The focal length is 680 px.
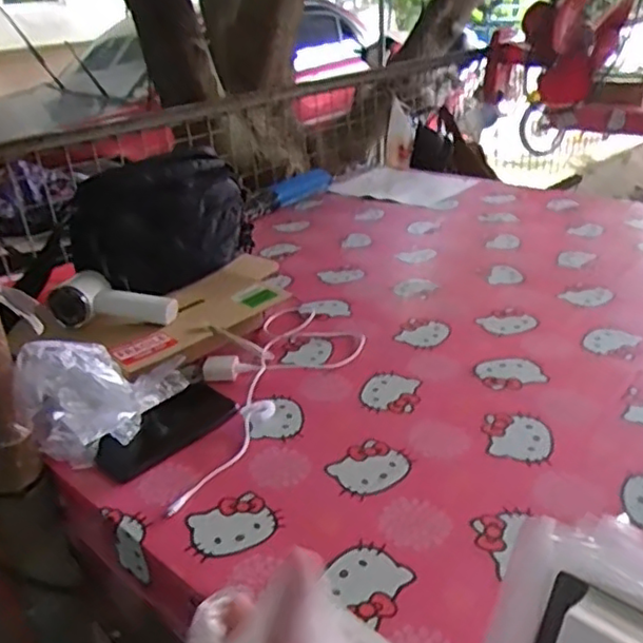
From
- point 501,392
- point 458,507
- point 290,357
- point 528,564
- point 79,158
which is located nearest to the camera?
point 528,564

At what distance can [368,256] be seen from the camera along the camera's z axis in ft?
4.109

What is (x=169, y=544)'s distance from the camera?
0.626 metres

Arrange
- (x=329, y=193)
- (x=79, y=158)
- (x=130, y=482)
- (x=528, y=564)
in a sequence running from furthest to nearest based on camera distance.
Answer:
1. (x=329, y=193)
2. (x=79, y=158)
3. (x=130, y=482)
4. (x=528, y=564)

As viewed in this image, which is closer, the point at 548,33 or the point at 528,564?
the point at 528,564

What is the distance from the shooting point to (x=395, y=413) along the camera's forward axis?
31.17 inches

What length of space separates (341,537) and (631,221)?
97.2 centimetres

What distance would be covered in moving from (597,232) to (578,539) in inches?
39.57

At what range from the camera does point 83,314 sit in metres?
0.882

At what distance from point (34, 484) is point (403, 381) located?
0.437 m

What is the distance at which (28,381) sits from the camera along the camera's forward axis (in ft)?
2.300

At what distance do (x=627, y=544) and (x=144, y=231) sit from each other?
0.705 m

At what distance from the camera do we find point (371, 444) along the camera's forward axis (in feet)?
2.422

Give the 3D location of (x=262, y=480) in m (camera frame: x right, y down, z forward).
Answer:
(-0.060, 0.164, 0.700)

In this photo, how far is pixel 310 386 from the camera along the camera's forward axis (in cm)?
85.5

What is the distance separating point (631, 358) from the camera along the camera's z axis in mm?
856

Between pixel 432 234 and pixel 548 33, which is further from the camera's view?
pixel 548 33

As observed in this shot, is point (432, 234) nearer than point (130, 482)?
No

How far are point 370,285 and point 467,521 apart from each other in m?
0.554

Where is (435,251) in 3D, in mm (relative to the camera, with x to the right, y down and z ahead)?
(208, -128, 1235)

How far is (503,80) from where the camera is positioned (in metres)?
2.107

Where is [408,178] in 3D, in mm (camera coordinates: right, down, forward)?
(213, -351, 1663)

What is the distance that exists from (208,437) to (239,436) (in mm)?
37
